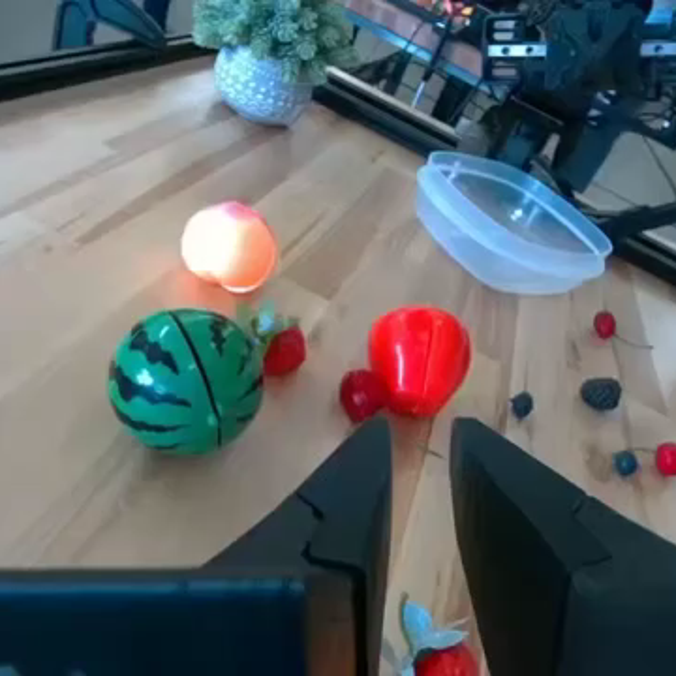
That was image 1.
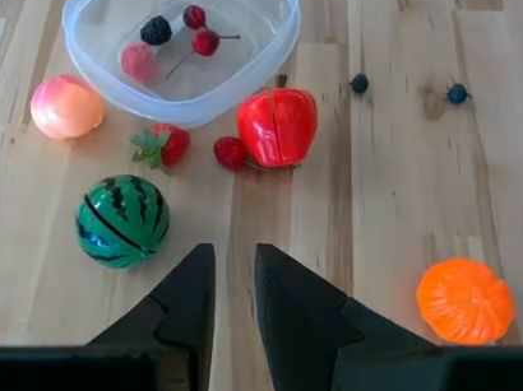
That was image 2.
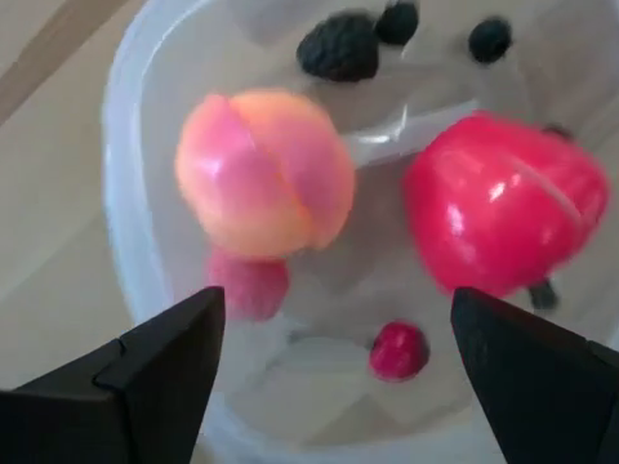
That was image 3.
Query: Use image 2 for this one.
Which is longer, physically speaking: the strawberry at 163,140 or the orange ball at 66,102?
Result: orange ball
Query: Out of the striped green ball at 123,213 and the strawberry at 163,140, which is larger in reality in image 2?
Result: striped green ball
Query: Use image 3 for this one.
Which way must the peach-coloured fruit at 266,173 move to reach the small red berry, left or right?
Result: right
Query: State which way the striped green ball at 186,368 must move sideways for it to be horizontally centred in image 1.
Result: right
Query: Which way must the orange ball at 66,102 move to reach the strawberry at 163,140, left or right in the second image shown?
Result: right
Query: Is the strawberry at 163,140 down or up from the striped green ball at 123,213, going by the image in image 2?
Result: up
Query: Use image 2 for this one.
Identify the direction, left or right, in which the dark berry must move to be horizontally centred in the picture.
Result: right
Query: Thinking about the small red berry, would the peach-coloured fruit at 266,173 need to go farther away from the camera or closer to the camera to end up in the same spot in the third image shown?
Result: farther
